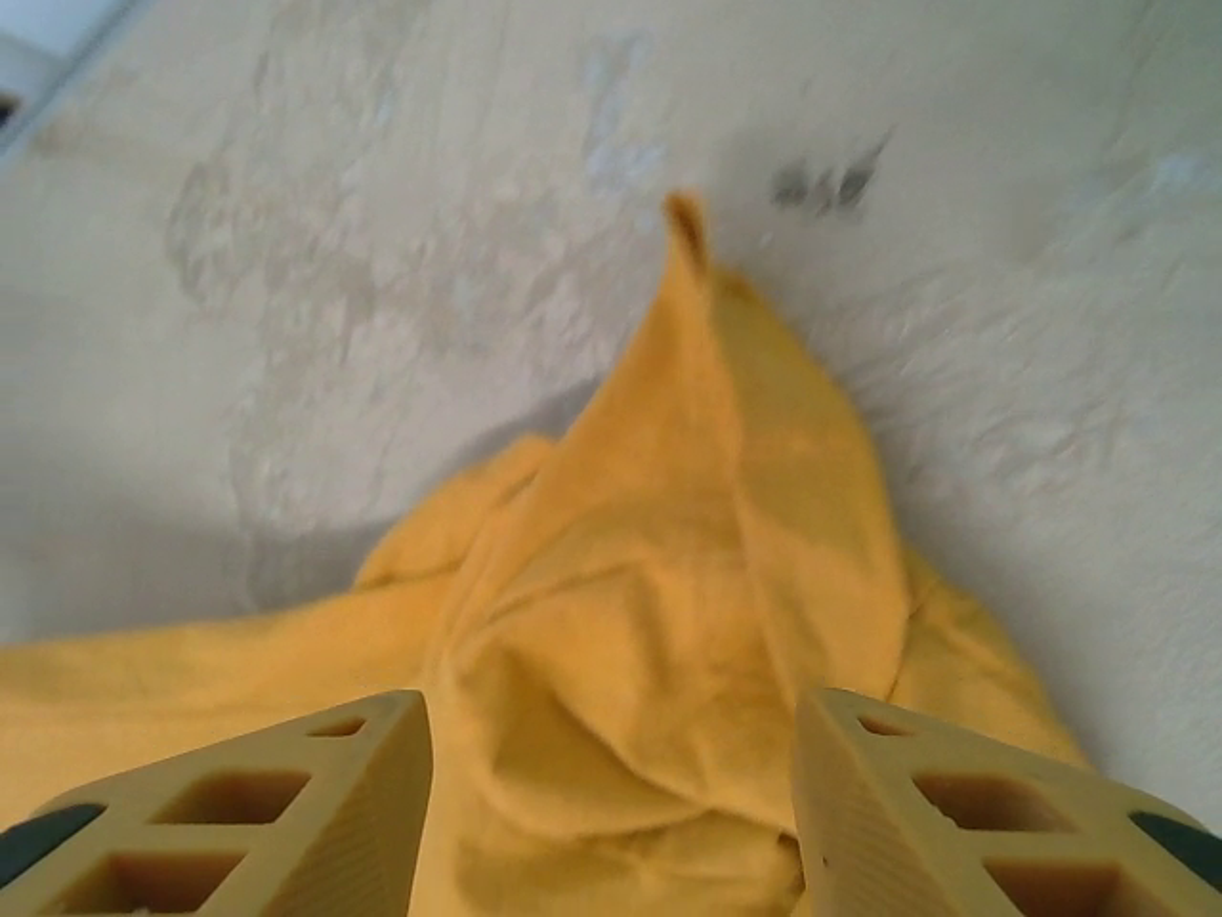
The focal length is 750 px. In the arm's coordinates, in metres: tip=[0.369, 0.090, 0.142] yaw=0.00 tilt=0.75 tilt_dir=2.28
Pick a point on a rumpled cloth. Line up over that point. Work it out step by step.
Rumpled cloth: at (669, 633)
Going straight down, the gripper lands at: (832, 625)
Gap right in the picture ≈ -0.042 m
Gap up in the picture ≈ -0.005 m
Picture right, in the arm's axes = (cos(yaw), sin(yaw)) = (cos(0.00), sin(0.00)) = (1.000, 0.000)
Picture up, in the arm's axes = (-sin(yaw), cos(yaw)) = (0.000, 1.000)
Move = gap right * picture right + gap up * picture up = -0.042 * (1.000, 0.000) + (-0.005) * (0.000, 1.000) = (-0.042, -0.005) m
Goal = tip + move = (0.369, 0.090) + (-0.042, -0.005) = (0.327, 0.085) m
Length of the move = sqrt((-0.042)^2 + (-0.005)^2) = 0.042 m
Lined up already (within 0.02 m)? 0.042 >= 0.02, so no
